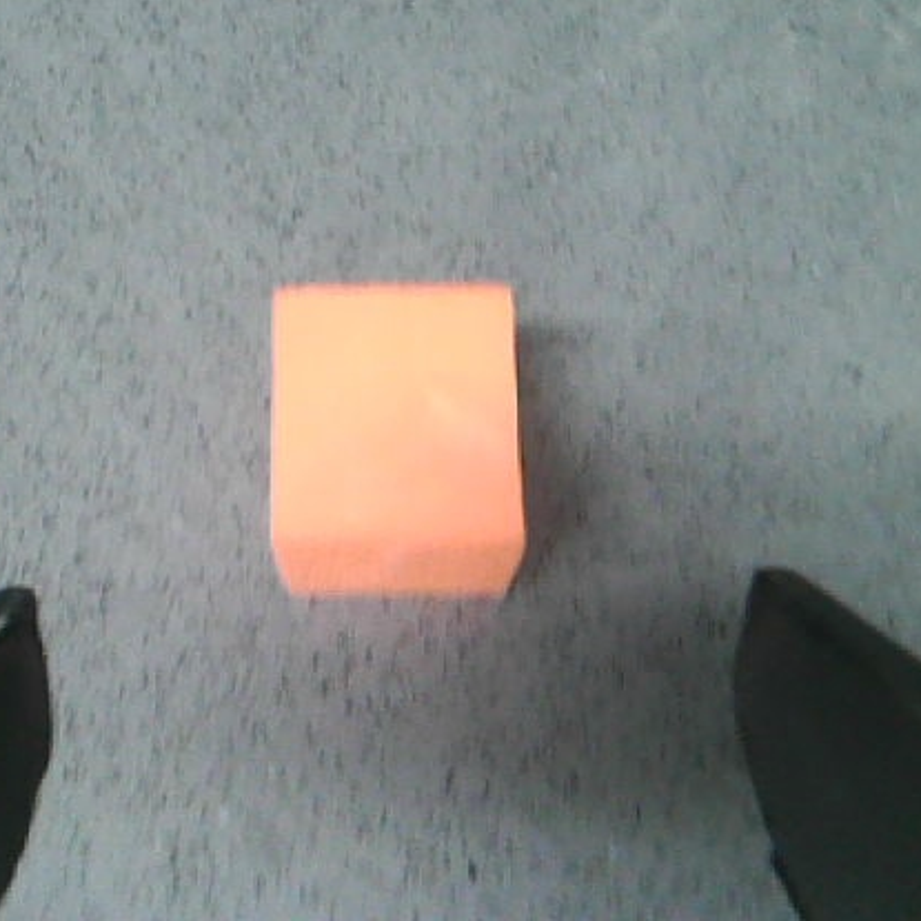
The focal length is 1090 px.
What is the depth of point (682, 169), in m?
0.361
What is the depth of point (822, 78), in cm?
37.7
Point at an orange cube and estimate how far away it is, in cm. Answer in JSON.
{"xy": [393, 493], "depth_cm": 25.0}
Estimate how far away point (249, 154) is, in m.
0.360
